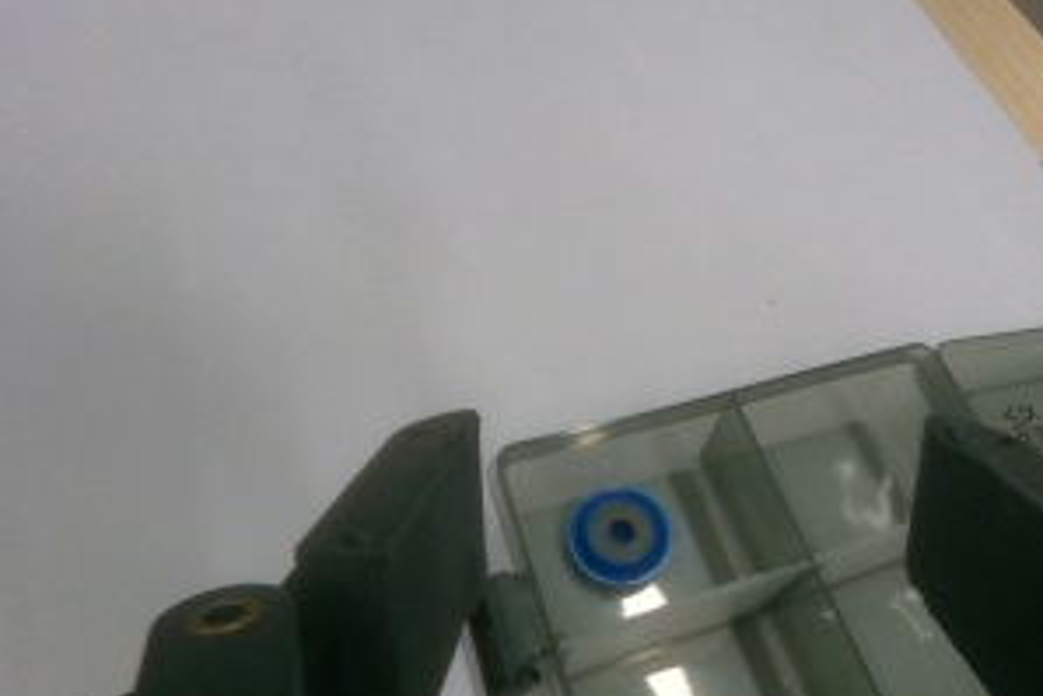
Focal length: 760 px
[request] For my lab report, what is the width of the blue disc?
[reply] 1.1 inches.
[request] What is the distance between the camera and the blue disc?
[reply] 8.5 inches.
